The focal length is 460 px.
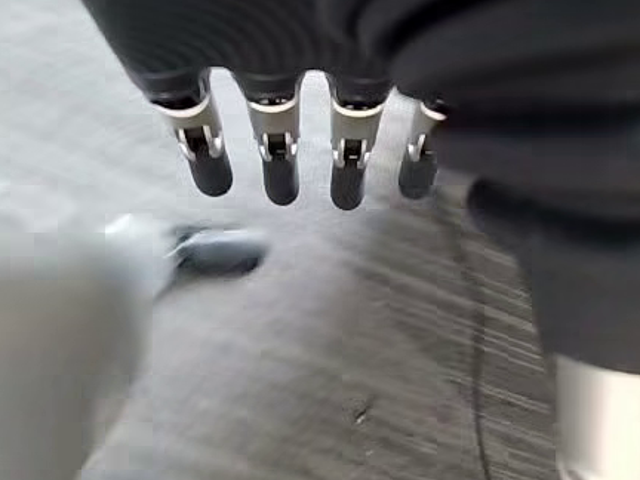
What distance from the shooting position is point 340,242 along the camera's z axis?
2.143 ft

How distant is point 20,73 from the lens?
23.84 inches

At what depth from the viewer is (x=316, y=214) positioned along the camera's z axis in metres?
0.65

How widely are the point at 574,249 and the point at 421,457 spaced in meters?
0.69

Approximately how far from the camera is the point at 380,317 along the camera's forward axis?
65.7 cm

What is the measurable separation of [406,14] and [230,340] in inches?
23.86

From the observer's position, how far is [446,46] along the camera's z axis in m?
0.06

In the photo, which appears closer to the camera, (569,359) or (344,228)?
(569,359)

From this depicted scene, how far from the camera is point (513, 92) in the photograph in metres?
0.06

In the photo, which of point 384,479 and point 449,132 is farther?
point 384,479

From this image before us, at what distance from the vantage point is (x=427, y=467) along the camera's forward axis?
65.8 centimetres

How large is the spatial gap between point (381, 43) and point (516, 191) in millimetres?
30

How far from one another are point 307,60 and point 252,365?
586 mm

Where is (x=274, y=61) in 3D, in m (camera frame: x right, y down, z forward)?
(-0.008, -0.033, 0.092)

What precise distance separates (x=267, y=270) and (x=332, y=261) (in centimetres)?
9.1

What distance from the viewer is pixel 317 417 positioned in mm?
642

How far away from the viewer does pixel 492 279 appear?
678 mm

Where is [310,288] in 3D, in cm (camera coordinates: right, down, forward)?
(-1.3, 6.8, 64.6)

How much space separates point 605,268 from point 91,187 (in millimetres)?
640

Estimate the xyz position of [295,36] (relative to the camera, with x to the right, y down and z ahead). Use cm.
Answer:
(-0.4, -3.4, 8.3)
